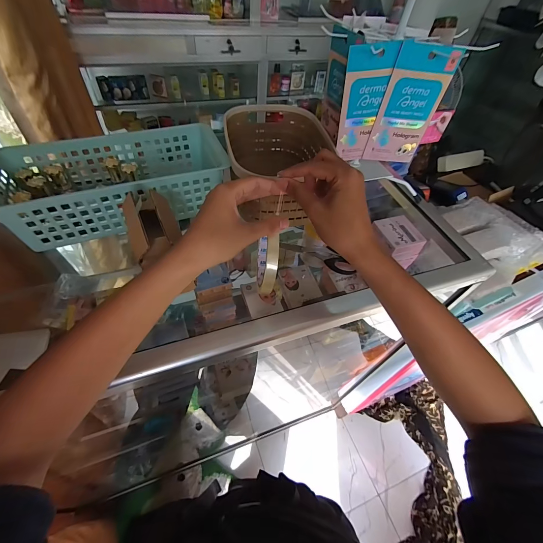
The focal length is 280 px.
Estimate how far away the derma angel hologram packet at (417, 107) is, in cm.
37.9
